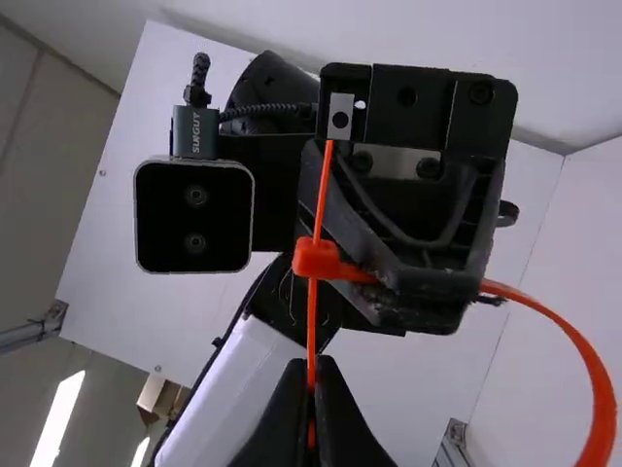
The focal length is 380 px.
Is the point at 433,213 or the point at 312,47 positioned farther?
the point at 312,47

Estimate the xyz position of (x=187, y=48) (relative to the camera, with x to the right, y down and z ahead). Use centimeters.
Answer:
(-28.5, -43.1, 86.0)

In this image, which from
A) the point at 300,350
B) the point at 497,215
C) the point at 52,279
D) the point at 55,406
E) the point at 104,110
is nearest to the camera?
the point at 497,215

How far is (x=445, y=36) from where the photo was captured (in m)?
0.603

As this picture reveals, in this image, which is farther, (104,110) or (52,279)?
(104,110)

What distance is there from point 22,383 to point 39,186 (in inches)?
43.35

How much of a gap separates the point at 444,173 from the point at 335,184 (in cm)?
3.9

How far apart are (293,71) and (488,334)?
767mm

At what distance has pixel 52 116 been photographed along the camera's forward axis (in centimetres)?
180.2

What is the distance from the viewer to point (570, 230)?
69.6 centimetres

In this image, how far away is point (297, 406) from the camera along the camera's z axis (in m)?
0.068

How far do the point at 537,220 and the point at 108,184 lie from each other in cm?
95.1

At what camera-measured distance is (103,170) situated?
2.846ft

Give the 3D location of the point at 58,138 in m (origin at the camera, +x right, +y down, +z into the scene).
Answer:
(-1.243, -0.487, 1.850)

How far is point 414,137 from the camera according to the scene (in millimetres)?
133

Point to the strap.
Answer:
[311,321]

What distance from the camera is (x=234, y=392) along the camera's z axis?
27.0 centimetres

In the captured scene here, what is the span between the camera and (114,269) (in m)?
0.858
